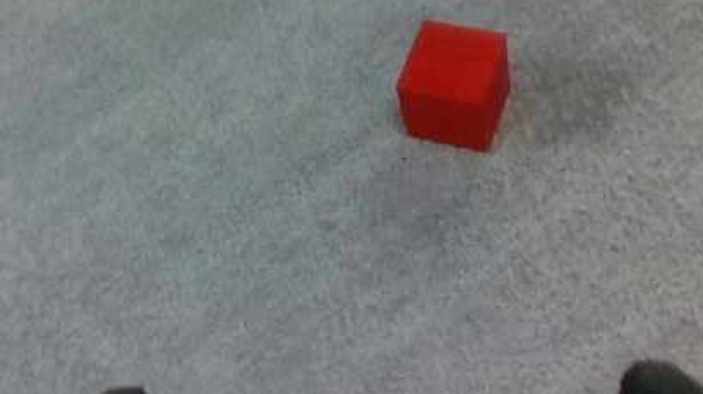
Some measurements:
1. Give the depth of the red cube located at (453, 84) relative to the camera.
17 in.
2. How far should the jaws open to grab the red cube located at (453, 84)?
2 in.
